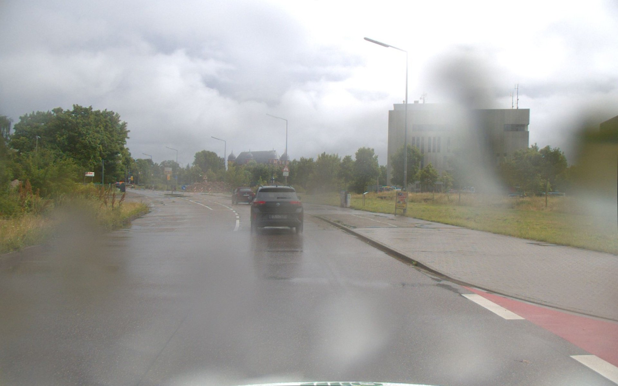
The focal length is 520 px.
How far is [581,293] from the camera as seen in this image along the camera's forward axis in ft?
24.7

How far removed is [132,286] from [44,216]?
433 inches

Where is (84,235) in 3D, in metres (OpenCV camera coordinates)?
(-7.01, 1.34, 15.84)

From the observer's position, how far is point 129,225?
23.9 meters

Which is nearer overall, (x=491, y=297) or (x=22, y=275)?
(x=491, y=297)

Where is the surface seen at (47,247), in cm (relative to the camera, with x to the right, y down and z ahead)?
(-659, 137, 1287)

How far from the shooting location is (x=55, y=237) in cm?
1367

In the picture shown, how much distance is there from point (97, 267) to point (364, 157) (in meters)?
57.8

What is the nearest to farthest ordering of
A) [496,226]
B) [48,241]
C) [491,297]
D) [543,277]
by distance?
[491,297], [543,277], [48,241], [496,226]

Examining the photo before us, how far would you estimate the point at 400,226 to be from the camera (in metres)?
19.2

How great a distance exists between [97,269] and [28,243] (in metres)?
4.92

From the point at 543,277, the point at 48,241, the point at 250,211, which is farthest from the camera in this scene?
the point at 250,211

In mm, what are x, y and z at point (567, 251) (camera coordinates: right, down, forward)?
(5831, 1358, 11974)

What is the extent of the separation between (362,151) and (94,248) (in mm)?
58202

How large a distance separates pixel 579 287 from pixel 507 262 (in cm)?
224

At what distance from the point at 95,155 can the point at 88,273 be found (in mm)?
51182

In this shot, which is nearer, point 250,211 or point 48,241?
point 48,241

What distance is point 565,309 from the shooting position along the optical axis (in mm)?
6719

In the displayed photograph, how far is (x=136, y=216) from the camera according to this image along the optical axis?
86.0 ft

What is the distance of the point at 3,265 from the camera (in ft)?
34.1

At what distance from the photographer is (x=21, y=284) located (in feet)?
37.9

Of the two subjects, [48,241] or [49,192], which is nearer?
[48,241]

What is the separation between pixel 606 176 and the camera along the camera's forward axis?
67.9m
